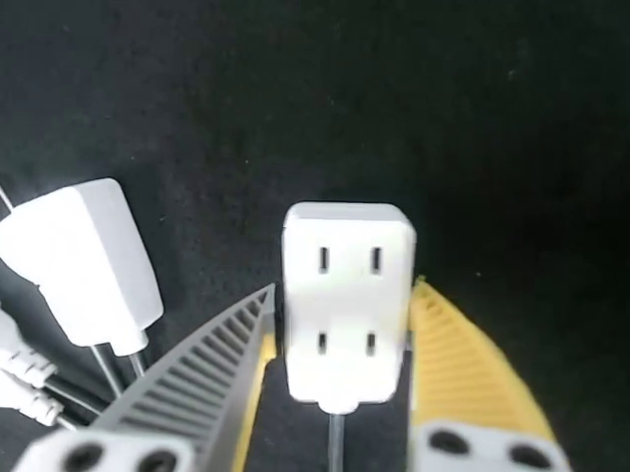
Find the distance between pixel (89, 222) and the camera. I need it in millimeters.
around 128 mm

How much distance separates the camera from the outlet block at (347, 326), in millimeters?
around 117 mm

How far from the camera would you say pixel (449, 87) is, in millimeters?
around 119 mm

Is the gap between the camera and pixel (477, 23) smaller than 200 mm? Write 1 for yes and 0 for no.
1

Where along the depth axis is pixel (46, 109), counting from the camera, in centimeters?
around 14.8 cm

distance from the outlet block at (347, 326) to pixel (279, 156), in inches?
around 2.1 in

